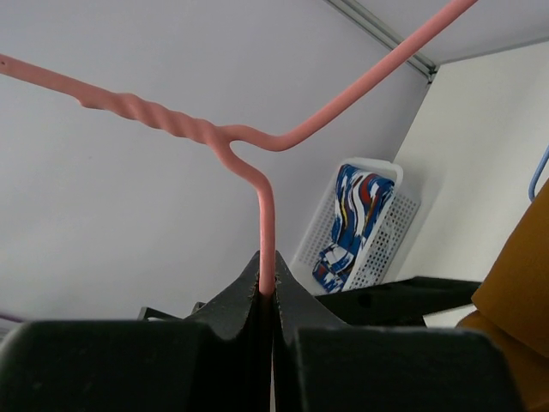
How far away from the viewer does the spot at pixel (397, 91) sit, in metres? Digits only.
0.891
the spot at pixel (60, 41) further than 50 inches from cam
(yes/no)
No
